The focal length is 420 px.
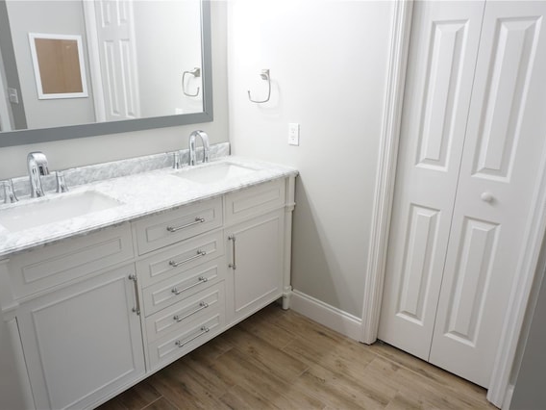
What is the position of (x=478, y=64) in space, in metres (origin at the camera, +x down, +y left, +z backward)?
(-0.58, -0.84, -1.72)

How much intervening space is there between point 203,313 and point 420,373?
44.5 inches

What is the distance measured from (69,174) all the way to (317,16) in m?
1.43

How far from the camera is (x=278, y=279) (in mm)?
2551

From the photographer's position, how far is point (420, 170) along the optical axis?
1977 mm

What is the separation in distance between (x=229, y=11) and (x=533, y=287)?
2107 millimetres

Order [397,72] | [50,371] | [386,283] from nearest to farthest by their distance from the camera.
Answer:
[50,371], [397,72], [386,283]

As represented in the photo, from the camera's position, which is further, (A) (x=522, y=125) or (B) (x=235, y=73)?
(B) (x=235, y=73)

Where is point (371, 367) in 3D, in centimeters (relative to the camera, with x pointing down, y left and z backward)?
(83, -51, -215)

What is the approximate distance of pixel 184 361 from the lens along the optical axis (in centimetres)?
217

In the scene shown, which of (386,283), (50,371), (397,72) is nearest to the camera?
(50,371)

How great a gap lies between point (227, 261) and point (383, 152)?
0.94 m

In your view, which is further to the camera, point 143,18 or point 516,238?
point 143,18

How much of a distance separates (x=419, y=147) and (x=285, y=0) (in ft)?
3.43

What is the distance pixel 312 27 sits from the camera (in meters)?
2.13

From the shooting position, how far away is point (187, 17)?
2.34 meters

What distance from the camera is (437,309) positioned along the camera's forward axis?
207 cm

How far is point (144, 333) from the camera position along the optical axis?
5.98 feet

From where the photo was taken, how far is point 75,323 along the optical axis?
5.17ft

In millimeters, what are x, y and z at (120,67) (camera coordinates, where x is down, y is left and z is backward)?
(-687, 765, -2100)

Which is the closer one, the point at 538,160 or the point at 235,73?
the point at 538,160

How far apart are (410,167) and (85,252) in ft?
4.82

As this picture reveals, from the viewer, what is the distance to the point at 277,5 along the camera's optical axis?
2.24 m
